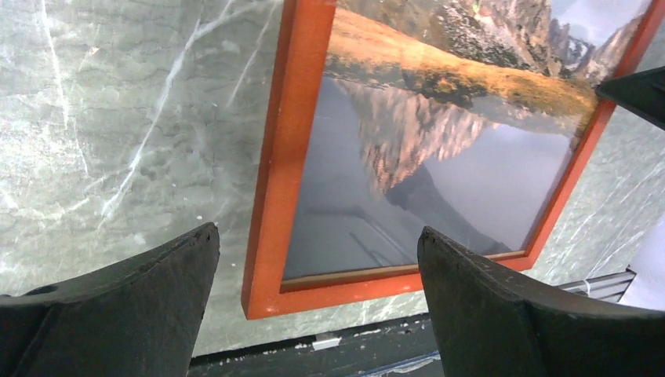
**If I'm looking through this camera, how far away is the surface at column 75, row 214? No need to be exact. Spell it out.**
Seventeen centimetres.

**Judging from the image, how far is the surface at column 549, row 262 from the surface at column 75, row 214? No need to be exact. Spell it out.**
Fifty-two centimetres.

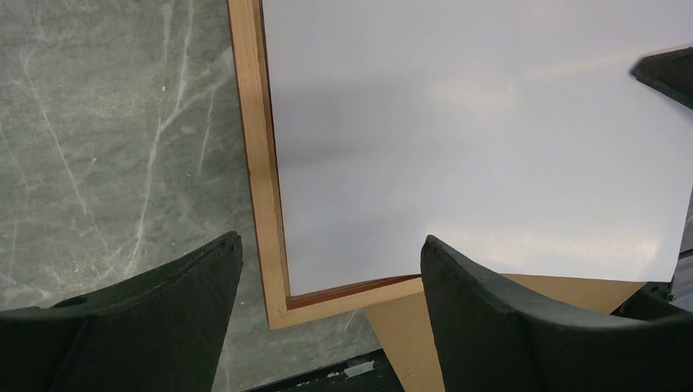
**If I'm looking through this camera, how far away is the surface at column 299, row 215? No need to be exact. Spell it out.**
Twenty-eight centimetres.

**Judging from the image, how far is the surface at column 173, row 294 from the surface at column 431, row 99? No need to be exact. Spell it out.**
Twenty-six centimetres.

